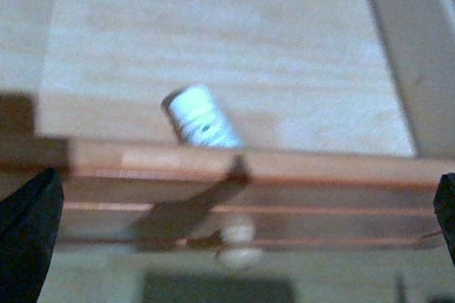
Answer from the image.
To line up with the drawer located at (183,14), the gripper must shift left.
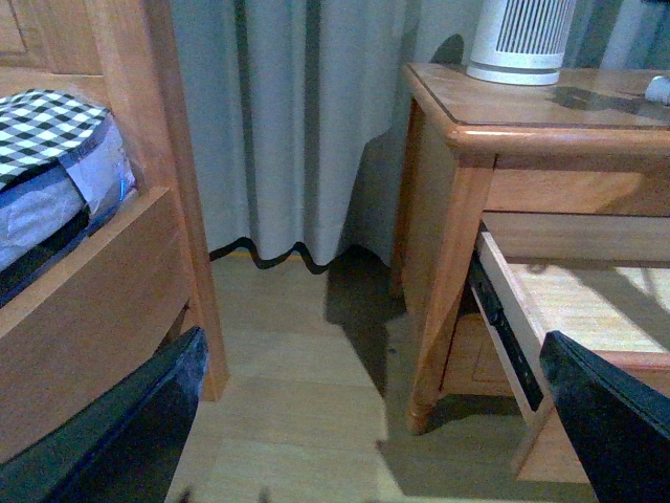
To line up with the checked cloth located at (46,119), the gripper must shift left.
